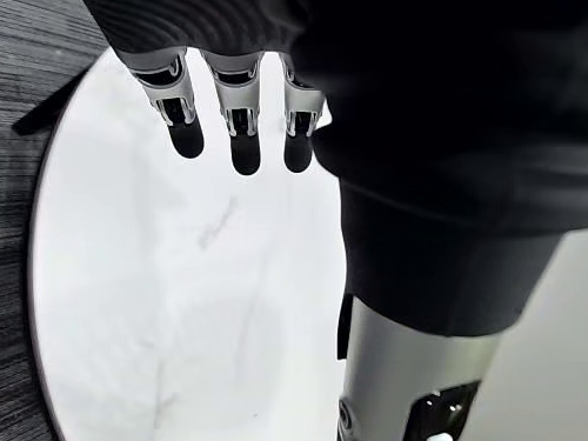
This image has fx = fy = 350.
Looking at this photo, what's the depth of pixel column 165, row 406 (inches)? No need to be exact.
12 in
Looking at this photo, what's the depth of pixel column 128, row 231 (inches)? No need to be exact.
11 in
Looking at this photo, what's the depth of pixel column 239, row 261 (inches)? No need to be exact.
15 in
Looking at this photo, what's the depth of pixel column 149, row 17 (inches)? No need to be exact.
3 in
Looking at this photo, what's the depth of pixel column 295, row 334 (inches)? No need to be exact.
17 in
Looking at this photo, what's the depth of pixel column 316, row 227 (inches)? No need to be exact.
19 in
What is the direct line distance between pixel column 319, row 145 and pixel column 165, row 406 (inches)? No need to be exact.
12 in
